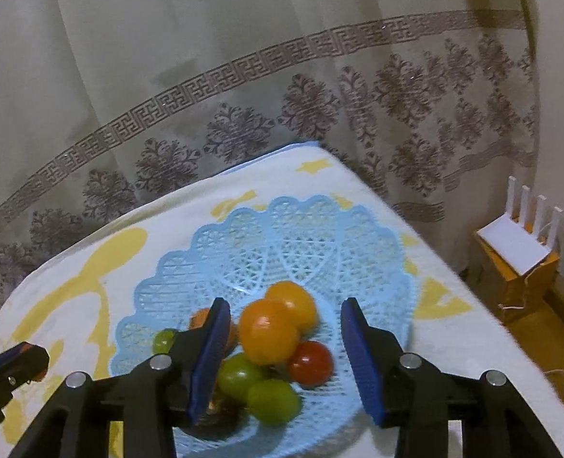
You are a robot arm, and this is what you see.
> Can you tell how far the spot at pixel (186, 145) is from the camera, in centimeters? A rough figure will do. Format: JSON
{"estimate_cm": 54}
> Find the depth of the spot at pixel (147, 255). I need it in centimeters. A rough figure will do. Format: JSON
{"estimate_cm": 39}
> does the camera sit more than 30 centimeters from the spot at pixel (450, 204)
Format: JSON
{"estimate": true}
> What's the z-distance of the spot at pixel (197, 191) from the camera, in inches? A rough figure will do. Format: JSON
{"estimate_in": 18}
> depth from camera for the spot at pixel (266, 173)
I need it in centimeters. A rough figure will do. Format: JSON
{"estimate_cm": 43}
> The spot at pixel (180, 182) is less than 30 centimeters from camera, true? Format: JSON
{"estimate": false}
